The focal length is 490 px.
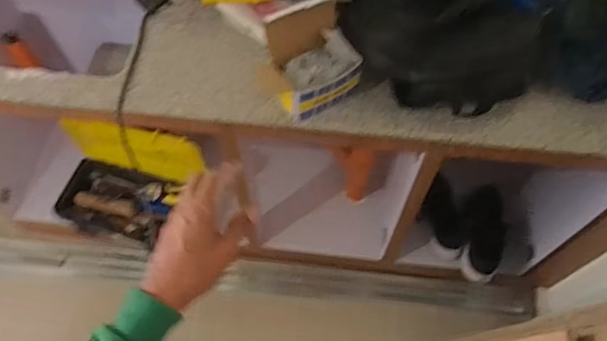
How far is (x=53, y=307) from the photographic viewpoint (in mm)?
1683

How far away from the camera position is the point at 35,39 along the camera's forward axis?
140.5 cm

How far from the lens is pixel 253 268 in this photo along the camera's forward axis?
4.912 feet

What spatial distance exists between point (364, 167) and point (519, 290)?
55.8 centimetres

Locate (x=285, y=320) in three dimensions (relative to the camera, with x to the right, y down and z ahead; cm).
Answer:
(-5.7, 46.1, 150.3)

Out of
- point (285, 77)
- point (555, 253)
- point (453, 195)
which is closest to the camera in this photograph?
point (285, 77)

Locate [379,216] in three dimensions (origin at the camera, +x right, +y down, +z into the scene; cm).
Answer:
(23.1, 14.1, 150.8)

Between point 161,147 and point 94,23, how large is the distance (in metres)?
0.47

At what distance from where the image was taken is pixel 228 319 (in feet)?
4.79

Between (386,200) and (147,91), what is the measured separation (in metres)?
0.87

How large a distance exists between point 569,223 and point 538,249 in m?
0.16

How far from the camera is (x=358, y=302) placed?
150.4 cm

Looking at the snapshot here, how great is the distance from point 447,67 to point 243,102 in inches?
13.10

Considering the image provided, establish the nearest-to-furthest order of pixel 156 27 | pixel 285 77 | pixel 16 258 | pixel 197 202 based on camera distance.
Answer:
pixel 197 202, pixel 285 77, pixel 156 27, pixel 16 258

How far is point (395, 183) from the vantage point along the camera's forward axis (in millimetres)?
1475

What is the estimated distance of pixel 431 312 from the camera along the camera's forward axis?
4.895 ft

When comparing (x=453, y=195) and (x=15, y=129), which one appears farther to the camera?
(x=15, y=129)

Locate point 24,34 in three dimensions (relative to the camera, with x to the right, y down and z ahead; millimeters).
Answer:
(-809, -393, 1373)

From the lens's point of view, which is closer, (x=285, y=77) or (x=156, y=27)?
(x=285, y=77)

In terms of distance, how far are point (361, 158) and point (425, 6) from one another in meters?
0.75

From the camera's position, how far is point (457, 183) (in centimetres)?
137.1

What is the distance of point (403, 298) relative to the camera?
59.02 inches

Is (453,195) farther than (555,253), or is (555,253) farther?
(453,195)
